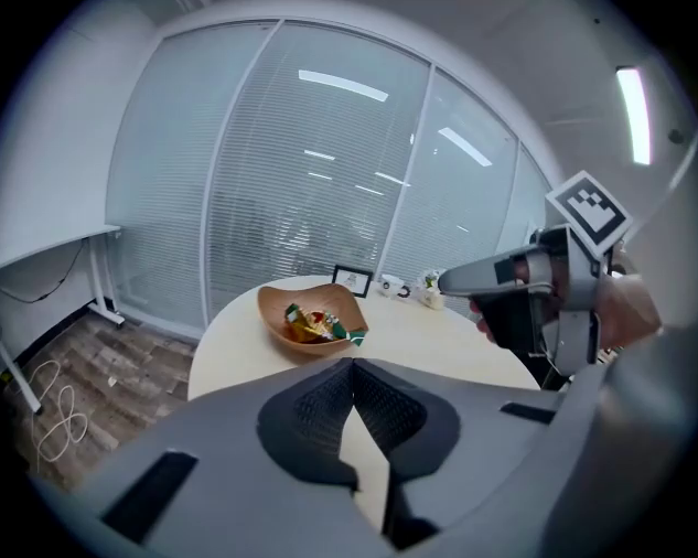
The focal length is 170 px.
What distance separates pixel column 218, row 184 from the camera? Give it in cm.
71.7 centimeters.

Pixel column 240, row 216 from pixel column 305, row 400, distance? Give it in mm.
1030 millimeters.

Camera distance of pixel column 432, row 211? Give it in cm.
98.1 centimeters.

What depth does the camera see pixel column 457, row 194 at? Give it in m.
0.969 meters.

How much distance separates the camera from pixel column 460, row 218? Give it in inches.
40.8 inches.

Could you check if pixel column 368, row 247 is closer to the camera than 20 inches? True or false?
False.

